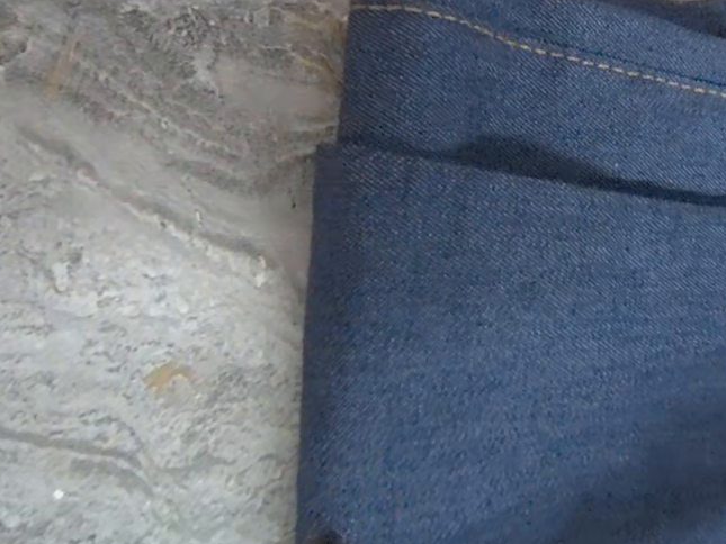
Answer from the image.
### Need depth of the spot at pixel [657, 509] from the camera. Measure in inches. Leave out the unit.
7.7

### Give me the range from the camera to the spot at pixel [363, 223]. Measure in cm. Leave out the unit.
18.7

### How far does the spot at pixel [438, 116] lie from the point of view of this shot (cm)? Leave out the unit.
18.8

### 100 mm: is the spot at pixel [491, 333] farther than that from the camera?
yes

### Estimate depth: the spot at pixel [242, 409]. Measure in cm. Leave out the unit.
20.0

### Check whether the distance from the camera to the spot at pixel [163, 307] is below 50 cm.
yes

